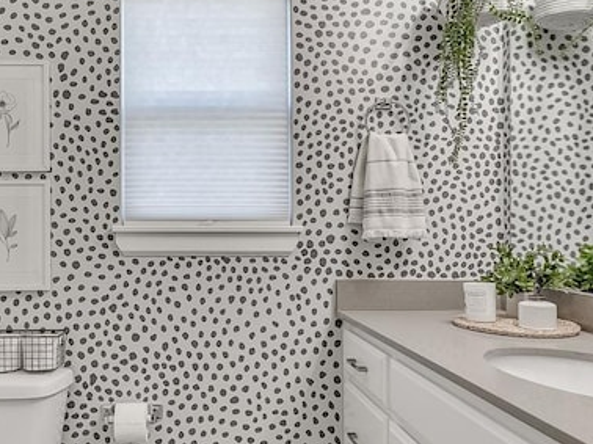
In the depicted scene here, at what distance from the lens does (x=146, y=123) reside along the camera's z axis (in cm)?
223

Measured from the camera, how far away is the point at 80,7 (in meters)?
2.22

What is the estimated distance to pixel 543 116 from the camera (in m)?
2.16

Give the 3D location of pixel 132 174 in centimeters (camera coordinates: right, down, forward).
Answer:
(-59, -17, 222)

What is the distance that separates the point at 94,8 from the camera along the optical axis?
7.32 feet

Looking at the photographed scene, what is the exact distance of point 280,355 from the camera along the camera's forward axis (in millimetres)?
2336

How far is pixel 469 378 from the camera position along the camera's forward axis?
134 cm

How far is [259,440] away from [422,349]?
944mm

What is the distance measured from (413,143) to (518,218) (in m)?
0.45

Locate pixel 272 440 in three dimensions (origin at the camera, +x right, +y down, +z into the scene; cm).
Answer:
(-9, 80, 234)

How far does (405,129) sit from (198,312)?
102 cm

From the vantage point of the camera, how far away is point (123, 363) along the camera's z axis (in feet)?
7.40

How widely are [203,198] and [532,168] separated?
1132mm

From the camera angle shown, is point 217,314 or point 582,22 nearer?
point 582,22

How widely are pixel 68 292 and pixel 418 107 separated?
146 cm

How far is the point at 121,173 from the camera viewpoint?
222cm

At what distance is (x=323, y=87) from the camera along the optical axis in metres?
2.35

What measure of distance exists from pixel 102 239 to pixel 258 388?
79cm

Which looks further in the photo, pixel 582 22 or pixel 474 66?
pixel 474 66

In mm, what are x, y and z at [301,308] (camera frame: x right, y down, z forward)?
(16, 316, 2340)

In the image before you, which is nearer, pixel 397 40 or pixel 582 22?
pixel 582 22
